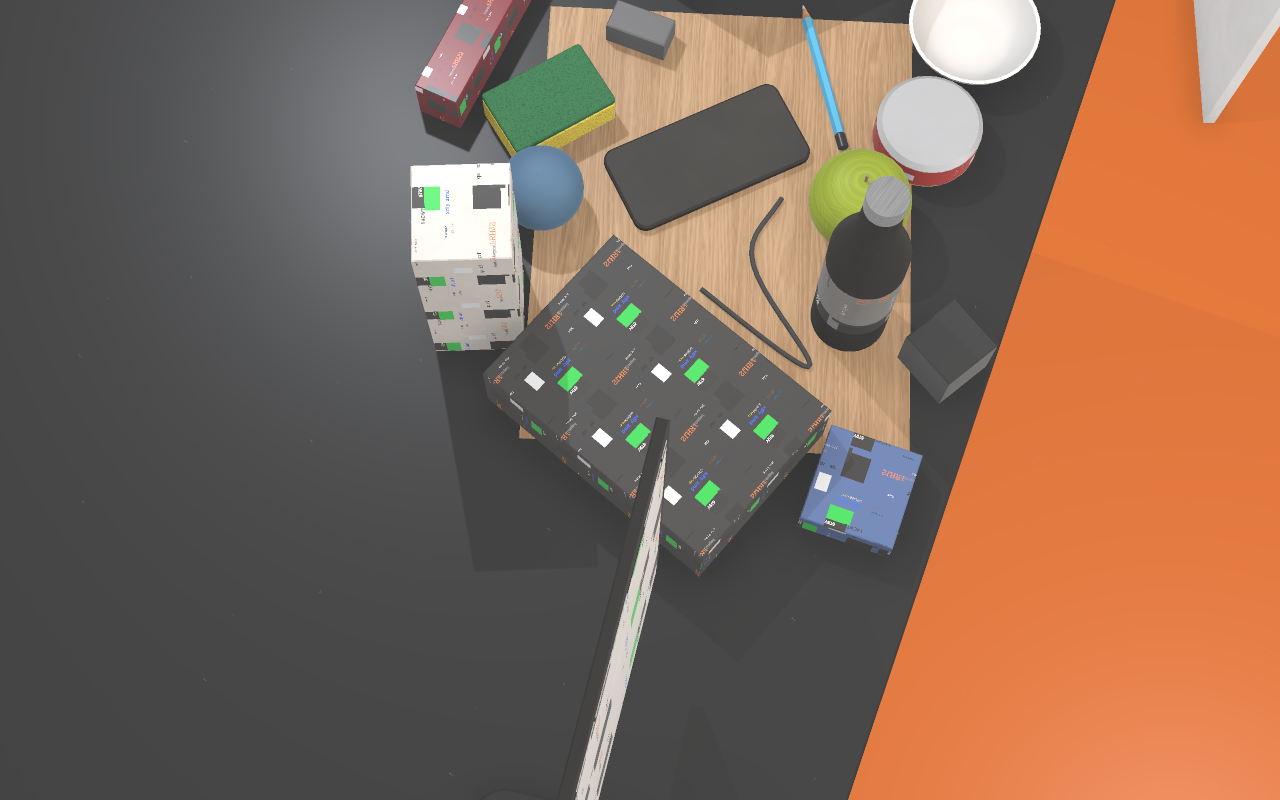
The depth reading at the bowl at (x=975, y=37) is 1.55 m.
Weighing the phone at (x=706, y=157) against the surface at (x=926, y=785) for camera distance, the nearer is the phone at (x=706, y=157).
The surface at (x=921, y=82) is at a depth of 1.51 m.
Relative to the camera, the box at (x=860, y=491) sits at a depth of 1.41 m.
